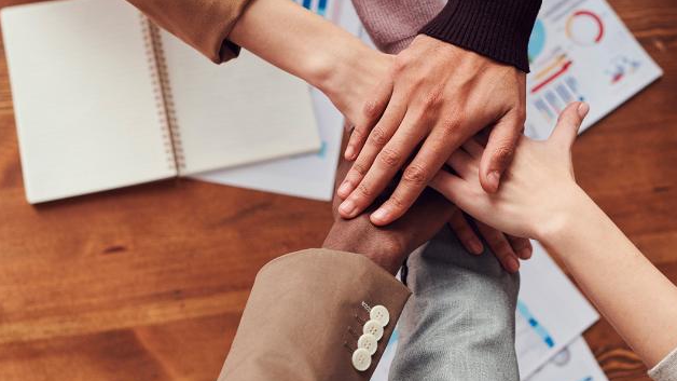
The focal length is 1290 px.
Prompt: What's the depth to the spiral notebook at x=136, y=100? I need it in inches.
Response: The distance between the lens and the spiral notebook at x=136, y=100 is 48.5 inches.

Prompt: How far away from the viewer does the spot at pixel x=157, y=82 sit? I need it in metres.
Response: The spot at pixel x=157, y=82 appears at a camera distance of 1.237 metres.

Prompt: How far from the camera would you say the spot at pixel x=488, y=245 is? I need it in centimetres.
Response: Seen from the camera, the spot at pixel x=488, y=245 lies at a depth of 114.8 centimetres.

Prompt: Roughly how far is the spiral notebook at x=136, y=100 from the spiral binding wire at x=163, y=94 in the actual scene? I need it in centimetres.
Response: As the crow flies, the spiral notebook at x=136, y=100 to the spiral binding wire at x=163, y=94 is 2.6 centimetres.

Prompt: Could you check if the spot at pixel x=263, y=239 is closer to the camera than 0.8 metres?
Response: no

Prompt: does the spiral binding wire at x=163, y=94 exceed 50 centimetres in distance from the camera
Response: yes

